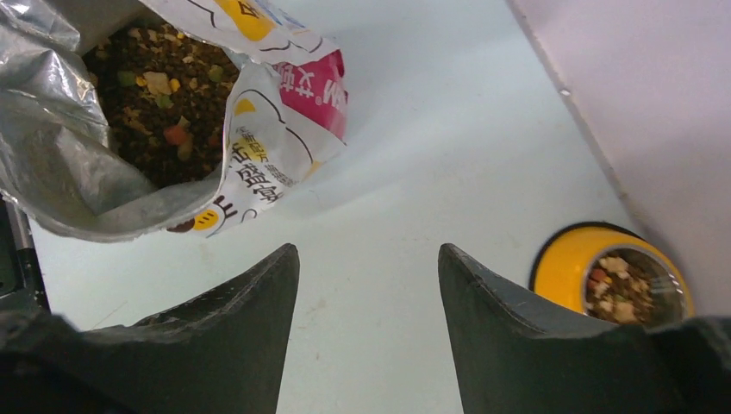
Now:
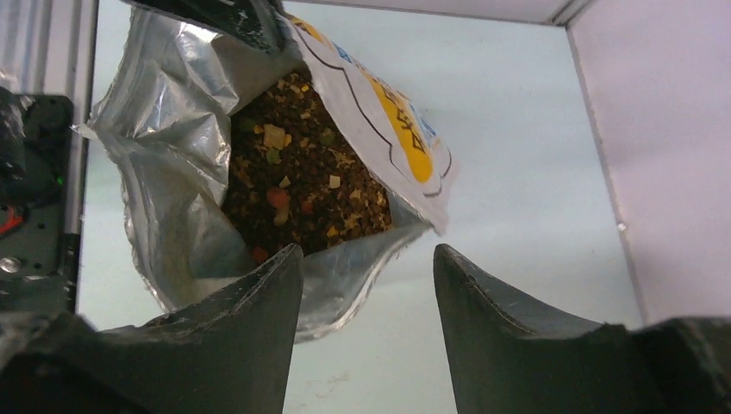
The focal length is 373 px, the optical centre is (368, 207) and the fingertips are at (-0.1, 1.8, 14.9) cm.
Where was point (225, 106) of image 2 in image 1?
[66, 43]
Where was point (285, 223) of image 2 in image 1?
[191, 156]
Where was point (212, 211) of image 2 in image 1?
[95, 149]
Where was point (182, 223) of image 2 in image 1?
[52, 155]
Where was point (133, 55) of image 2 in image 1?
out of view
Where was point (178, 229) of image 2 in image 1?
[49, 160]
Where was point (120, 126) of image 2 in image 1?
out of view
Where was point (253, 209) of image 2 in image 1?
[155, 152]
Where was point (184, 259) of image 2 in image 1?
[73, 193]
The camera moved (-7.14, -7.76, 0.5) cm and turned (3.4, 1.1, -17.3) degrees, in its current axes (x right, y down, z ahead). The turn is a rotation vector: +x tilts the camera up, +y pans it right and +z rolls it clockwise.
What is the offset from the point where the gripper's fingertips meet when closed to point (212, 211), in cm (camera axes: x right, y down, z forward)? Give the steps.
In image 1: (95, 149)
Lens distortion: small
With the camera's turn undone = (95, 149) rotated by (-3.4, -1.1, 17.3) degrees = (114, 91)
Shift in y = 91 - 211 = -120 px
Pixels from centre = 91 - 207 = -116 px
Depth = (focal length * move down - pixels from centre * move ahead) / shift = (373 * (-7.76) - (-116) * 0.5) / (-120) = (-2894.48 - (-58)) / (-120) = -2836.48 / (-120) = 23.6 cm
Right of the camera = (x - centre x) * depth / focal length = (212 - 368) * 23.6 / 373 = -9.9 cm
Down from the camera = (y - centre y) * depth / focal length = (211 - 207) * 23.6 / 373 = 0.3 cm
Offset = (right, down, depth) - fingertips = (-9.9, 0.3, 23.6) - (-0.1, 1.8, 14.9) = (-9.8, -1.5, 8.7) cm
Between the fingers? no
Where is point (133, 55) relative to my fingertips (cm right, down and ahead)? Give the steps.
In image 1: out of view, so can't triangulate
Estimated depth ~ 19.1 cm
Right of the camera ~ -12.3 cm
Down from the camera ~ -7.9 cm
Offset = (right, down, depth) - fingertips = (-12.3, -7.9, 19.1) - (-0.1, 1.8, 14.9) = (-12.2, -9.7, 4.2) cm
Between the fingers? no
